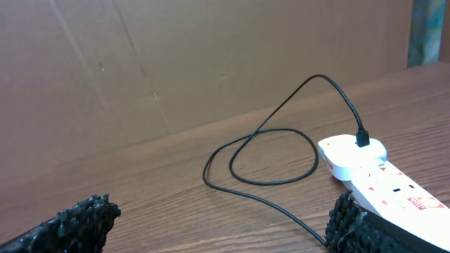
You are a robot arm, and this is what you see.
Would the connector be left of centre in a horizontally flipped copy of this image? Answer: Yes
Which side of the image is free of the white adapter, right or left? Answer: Left
